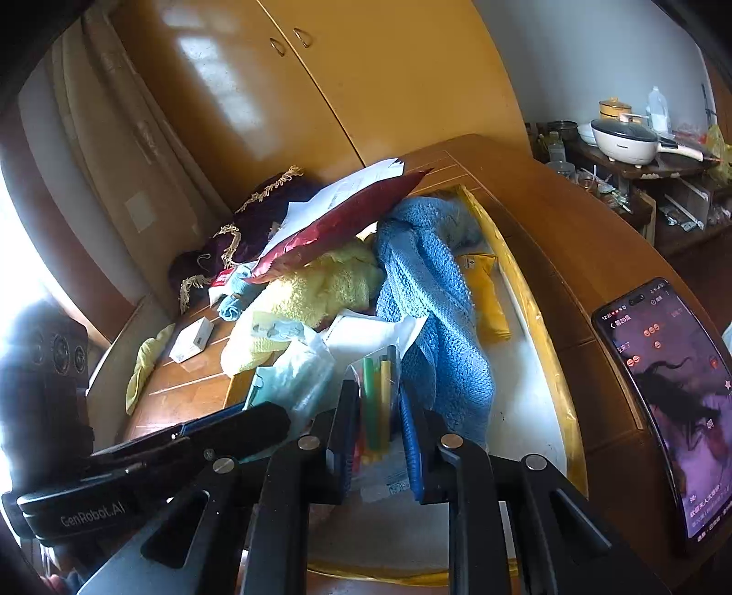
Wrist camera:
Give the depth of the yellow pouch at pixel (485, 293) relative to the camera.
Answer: ~16.1cm.
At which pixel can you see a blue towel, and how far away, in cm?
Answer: (435, 298), 13.7cm
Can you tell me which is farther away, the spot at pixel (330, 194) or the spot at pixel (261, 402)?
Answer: The spot at pixel (330, 194).
